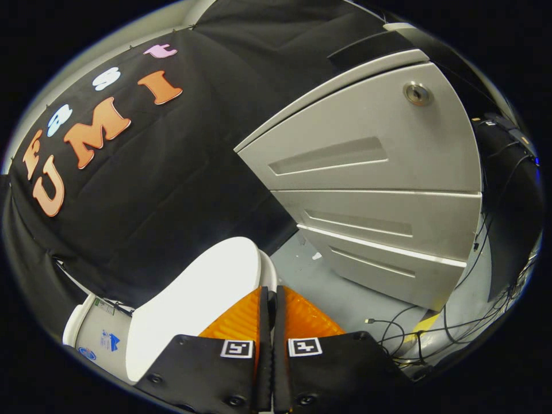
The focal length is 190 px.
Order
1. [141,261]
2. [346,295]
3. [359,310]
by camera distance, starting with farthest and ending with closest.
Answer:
1. [141,261]
2. [346,295]
3. [359,310]

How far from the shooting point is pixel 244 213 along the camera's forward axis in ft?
3.527

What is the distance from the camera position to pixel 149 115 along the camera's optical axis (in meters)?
0.680

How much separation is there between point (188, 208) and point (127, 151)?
19.21 inches

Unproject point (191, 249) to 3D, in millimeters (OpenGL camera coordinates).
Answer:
(-485, -280, -984)

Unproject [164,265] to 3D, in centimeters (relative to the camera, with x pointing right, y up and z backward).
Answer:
(-66.5, -39.4, -93.6)

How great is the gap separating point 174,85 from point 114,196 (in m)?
0.741

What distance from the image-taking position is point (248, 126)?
946 millimetres

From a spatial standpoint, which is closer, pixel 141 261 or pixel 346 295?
pixel 346 295

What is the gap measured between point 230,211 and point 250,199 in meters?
0.138

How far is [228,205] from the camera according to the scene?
3.339 feet

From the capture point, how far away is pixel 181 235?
935 mm

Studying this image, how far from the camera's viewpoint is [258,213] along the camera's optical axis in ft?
3.665

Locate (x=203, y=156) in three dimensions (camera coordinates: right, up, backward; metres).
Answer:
(-0.368, 0.302, -0.882)

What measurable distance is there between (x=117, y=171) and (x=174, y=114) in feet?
1.437

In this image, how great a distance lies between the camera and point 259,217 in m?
1.127

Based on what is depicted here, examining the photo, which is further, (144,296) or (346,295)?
(144,296)

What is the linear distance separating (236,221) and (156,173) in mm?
539

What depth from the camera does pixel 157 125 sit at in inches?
28.35

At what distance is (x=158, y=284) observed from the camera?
961 mm

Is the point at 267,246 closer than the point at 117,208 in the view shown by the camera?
No

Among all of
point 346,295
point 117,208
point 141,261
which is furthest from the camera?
point 141,261

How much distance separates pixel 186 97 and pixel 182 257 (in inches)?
40.44
